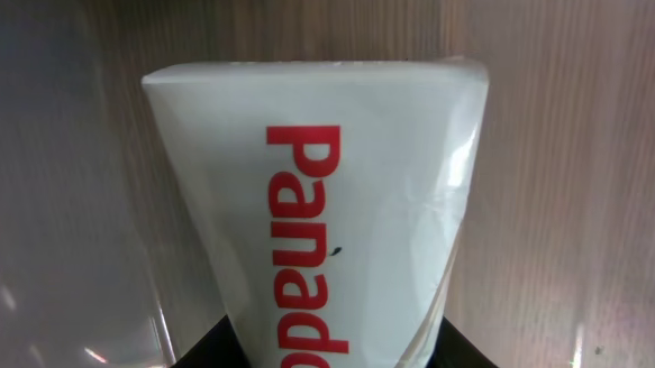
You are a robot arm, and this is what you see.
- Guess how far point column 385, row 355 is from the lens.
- 64 millimeters
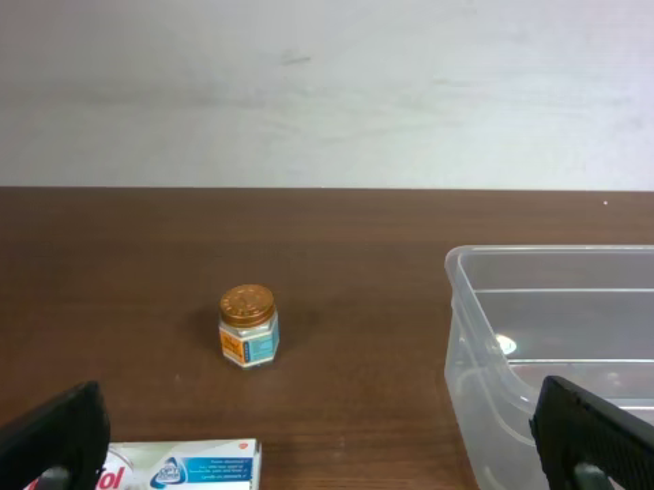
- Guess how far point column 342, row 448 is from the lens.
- 278 millimeters
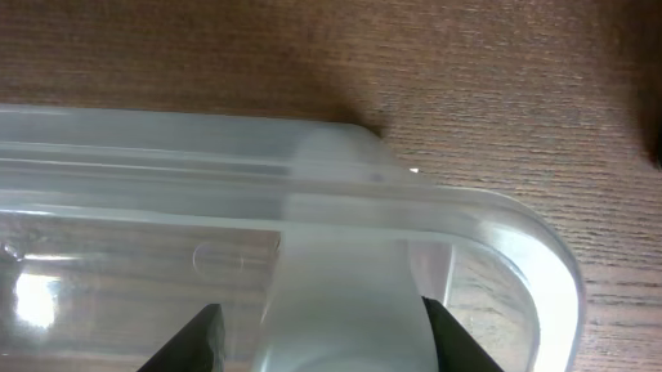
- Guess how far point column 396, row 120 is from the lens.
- 153 millimeters
